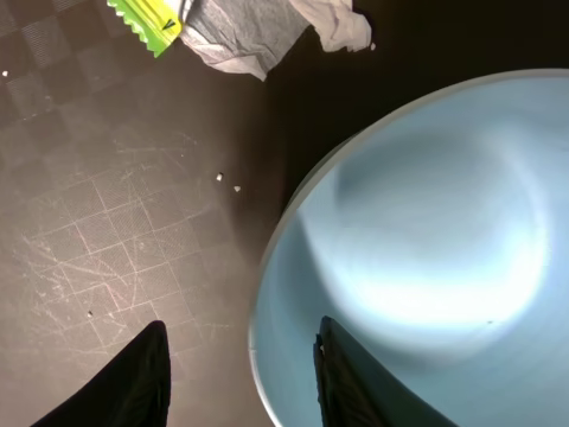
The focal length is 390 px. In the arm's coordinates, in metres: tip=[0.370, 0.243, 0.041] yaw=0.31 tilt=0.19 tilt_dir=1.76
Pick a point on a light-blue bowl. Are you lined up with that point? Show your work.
Light-blue bowl: pixel (443, 244)
Going straight down, the gripper lands at: (233, 276)
Offset right in the picture ~ 0.077 m
Offset up in the picture ~ 0.012 m
Picture right, in the arm's axes = (cos(yaw), sin(yaw)) = (cos(0.31), sin(0.31)) = (0.952, 0.305)
Picture up, in the arm's axes = (-sin(yaw), cos(yaw)) = (-0.305, 0.952)
Move = offset right * picture right + offset up * picture up = 0.077 * (0.952, 0.305) + 0.012 * (-0.305, 0.952) = (0.070, 0.035) m
Target = tip + move = (0.370, 0.243) + (0.070, 0.035) = (0.440, 0.278) m
Length of the move = sqrt(0.070**2 + 0.035**2) = 0.078 m
Lined up (within 0.02 m)? 0.078 >= 0.02, so no
